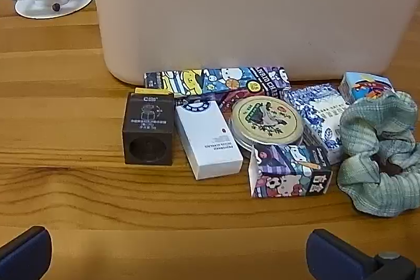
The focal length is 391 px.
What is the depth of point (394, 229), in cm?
23.2
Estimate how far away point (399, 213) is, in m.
0.232
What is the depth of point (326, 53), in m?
0.300
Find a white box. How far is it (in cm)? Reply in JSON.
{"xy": [209, 140], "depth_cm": 26.1}
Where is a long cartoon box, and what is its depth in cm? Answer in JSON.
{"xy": [215, 79], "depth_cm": 29.0}
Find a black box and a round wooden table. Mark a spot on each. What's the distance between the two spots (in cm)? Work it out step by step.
Black box: pixel (147, 137), depth ~ 24.3 cm
Round wooden table: pixel (55, 205), depth ~ 23.7 cm
Offset across the image ~ 7.3 cm
Depth offset = 24.3 - 23.7 = 0.6 cm
Distance = sqrt(offset across the image**2 + depth offset**2) = sqrt(7.3**2 + 0.6**2) = 7.3 cm
